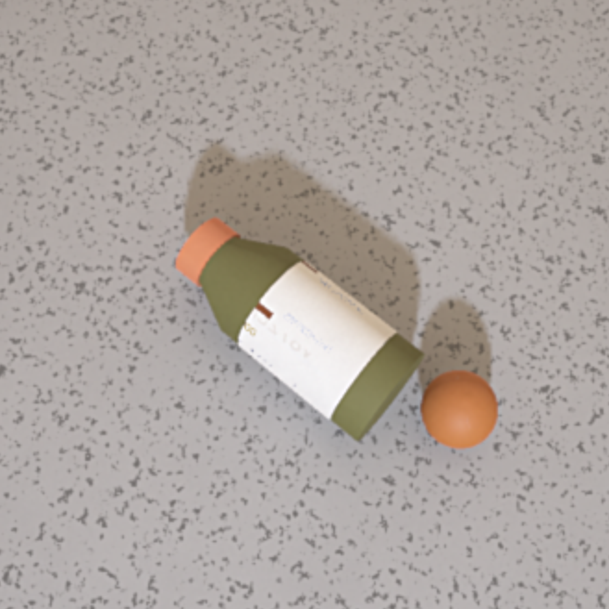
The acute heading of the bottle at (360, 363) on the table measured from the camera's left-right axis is 40°.
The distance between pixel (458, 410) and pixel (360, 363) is 4.8 cm.
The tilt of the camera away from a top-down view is 21°.
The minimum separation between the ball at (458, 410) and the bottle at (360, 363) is 0.9 cm.
